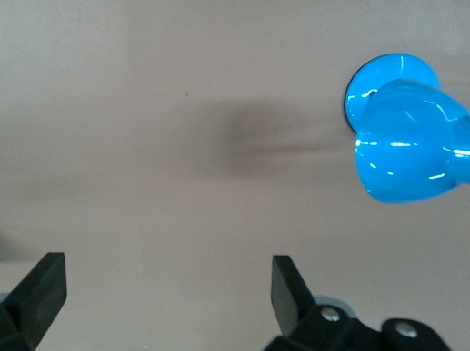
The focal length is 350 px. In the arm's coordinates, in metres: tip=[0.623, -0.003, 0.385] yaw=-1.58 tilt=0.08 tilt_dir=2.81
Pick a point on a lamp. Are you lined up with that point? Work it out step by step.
Lamp: at (407, 138)
Spot straight below the gripper: (191, 125)
Offset right in the picture ≈ 0.189 m
Offset up in the picture ≈ 0.028 m, after correcting for the viewing angle (in raw pixels, the point is below the landing spot)
Picture right, in the arm's axes = (cos(yaw), sin(yaw)) = (cos(-1.58), sin(-1.58)) = (-0.009, -1.000)
Picture up, in the arm's axes = (-sin(yaw), cos(yaw)) = (1.000, -0.009)
Move = offset right × picture right + offset up × picture up = 0.189 × (-0.009, -1.000) + 0.028 × (1.000, -0.009) = (0.026, -0.189) m
Goal = tip + move = (0.623, -0.003) + (0.026, -0.189) = (0.649, -0.192) m
Distance to move = √(0.026² + (-0.189)²) = 0.191 m
Lined up (within 0.02 m)? 0.191 ≥ 0.02, so no
